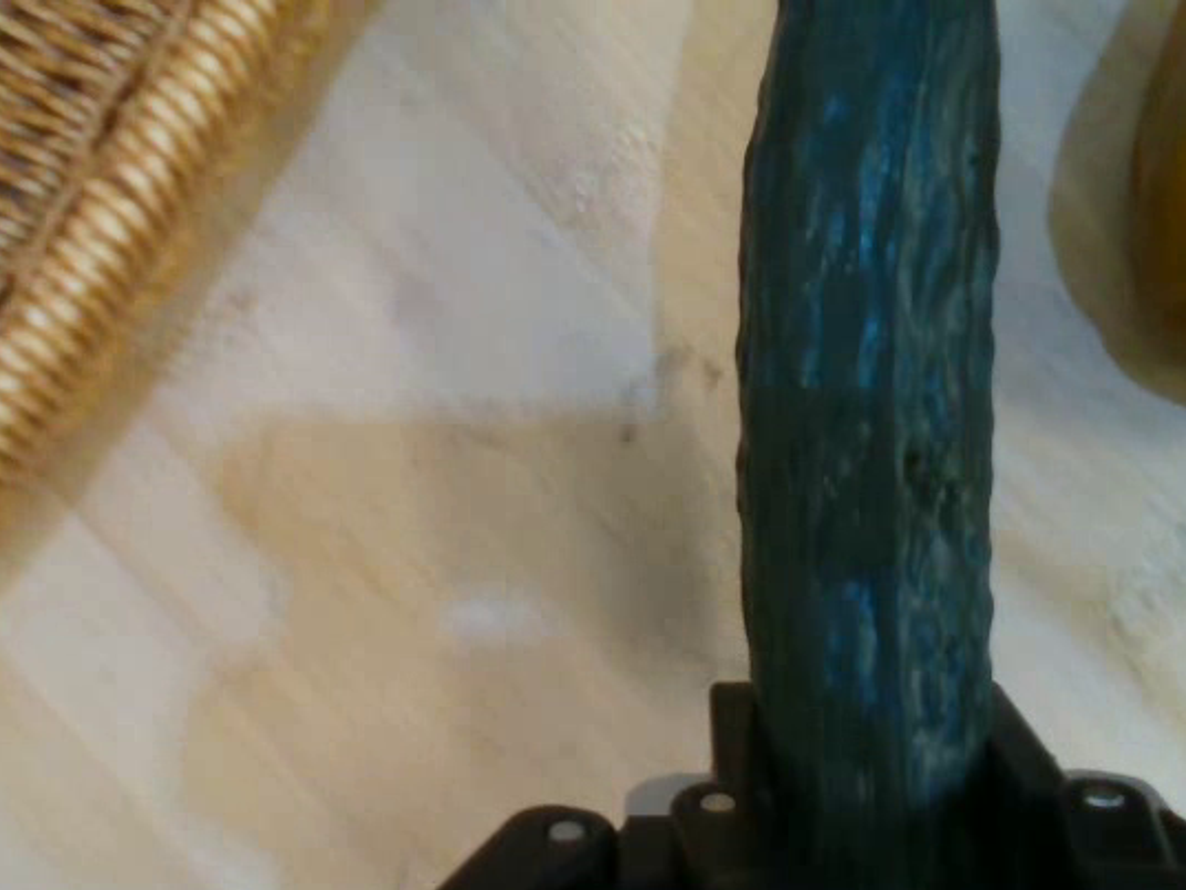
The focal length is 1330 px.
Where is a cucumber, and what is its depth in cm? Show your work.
Pixel: (869, 252)
Endpoints: (740, 482), (990, 482)
Apparent span = 990 - 740 = 250 px
Physical span: about 2.8 cm
Depth = focal length * physical span / apparent span = 1330 * 2.8 / 250 = 14.9 cm
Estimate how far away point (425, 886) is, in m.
0.225
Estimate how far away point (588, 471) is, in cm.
23.6
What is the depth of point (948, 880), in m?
0.150
